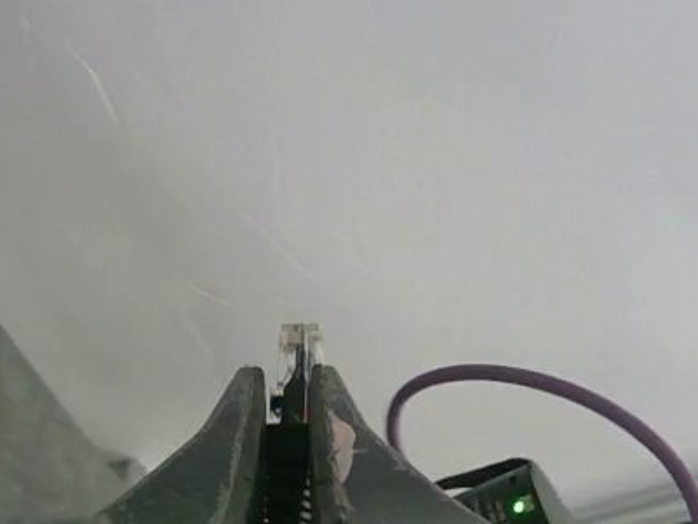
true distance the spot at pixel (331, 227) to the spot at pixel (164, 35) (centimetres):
20.7
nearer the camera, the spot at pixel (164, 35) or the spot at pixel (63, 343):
spot at pixel (164, 35)
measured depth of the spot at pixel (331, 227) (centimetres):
64.2
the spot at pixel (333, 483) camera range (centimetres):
8.6
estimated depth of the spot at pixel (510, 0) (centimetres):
55.1
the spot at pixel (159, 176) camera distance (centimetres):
59.6
